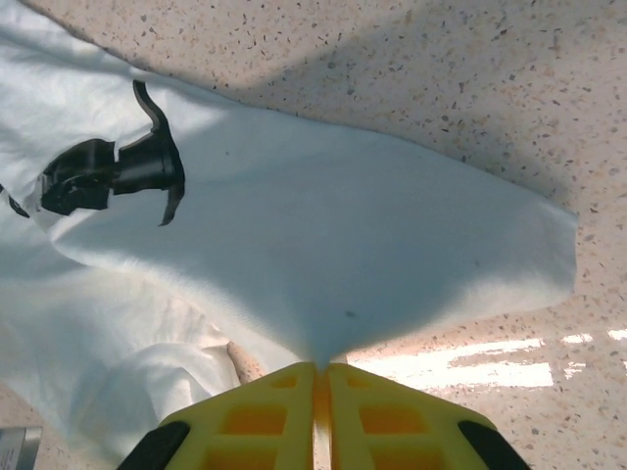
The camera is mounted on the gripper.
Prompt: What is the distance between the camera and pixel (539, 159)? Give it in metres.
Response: The depth is 0.178 m.

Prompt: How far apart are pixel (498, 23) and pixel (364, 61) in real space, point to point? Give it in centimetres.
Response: That's roughly 6.3 cm.

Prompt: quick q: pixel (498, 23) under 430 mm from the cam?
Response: yes

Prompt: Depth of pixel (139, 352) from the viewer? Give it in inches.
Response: 11.9 in, roughly.

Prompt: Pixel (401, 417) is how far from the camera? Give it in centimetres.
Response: 7.0 cm.

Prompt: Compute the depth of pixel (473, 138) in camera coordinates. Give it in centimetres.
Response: About 18.6 cm.

